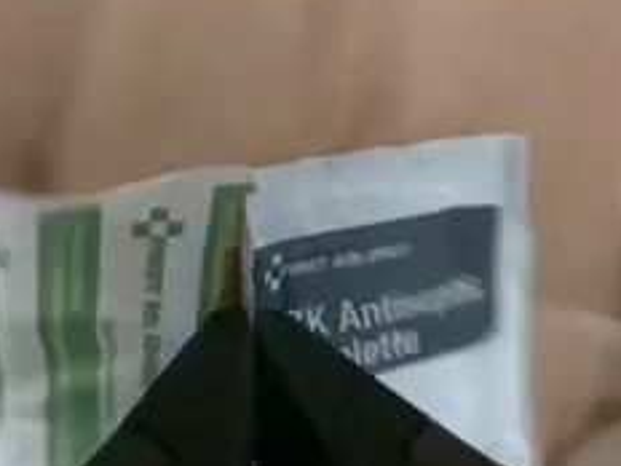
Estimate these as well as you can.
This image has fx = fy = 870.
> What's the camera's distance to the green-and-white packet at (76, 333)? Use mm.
100
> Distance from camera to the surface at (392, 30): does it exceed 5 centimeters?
Yes.
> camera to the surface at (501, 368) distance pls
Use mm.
134
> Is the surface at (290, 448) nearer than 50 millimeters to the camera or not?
No.
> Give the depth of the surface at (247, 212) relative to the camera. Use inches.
4.3
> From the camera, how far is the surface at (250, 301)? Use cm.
11.1
